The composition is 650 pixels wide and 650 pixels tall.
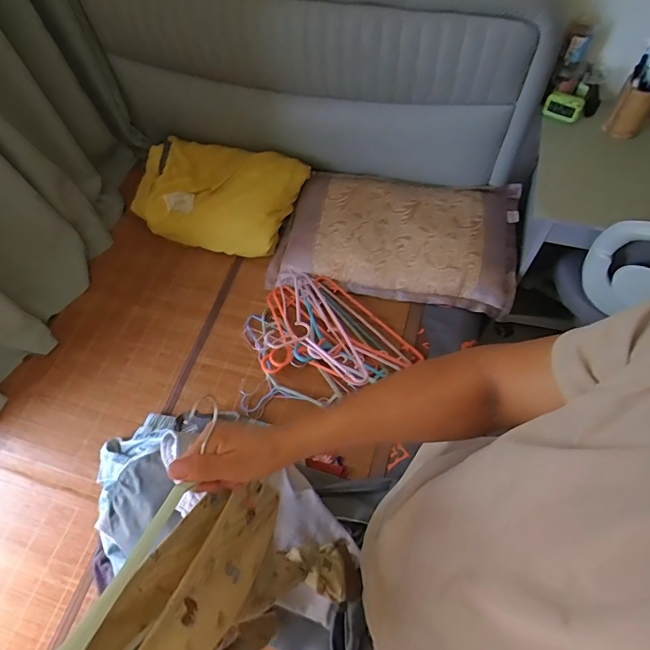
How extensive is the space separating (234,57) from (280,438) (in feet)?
3.535

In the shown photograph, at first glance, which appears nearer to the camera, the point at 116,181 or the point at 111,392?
the point at 111,392

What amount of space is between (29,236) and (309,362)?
0.839m

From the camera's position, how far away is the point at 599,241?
100.6 cm

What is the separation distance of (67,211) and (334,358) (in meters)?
0.904

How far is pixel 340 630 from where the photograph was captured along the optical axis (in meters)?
0.878

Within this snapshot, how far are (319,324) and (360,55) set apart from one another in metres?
0.707

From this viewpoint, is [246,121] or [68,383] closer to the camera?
[68,383]

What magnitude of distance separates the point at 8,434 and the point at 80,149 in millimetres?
841

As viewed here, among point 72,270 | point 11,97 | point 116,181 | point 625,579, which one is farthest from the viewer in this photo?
point 116,181

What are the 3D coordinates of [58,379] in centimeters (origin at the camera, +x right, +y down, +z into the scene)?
(-75.3, 15.5, 121.6)

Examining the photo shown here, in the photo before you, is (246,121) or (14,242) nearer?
(14,242)

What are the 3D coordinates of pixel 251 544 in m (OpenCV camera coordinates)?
(-0.092, 0.275, 0.537)

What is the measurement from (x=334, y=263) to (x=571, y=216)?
34.12 inches

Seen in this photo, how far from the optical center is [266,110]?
1339mm

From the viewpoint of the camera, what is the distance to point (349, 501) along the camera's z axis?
0.989 meters

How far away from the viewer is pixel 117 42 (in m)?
1.242

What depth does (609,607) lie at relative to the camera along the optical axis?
0.725 feet

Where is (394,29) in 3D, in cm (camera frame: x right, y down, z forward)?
(16.6, -69.9, 101.6)

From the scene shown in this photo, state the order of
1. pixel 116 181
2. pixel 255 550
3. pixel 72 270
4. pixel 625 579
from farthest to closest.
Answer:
pixel 116 181 > pixel 72 270 > pixel 255 550 > pixel 625 579

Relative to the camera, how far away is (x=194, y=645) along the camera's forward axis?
1.332ft

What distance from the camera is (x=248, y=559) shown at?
1.719 ft

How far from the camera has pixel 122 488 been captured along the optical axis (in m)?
0.940
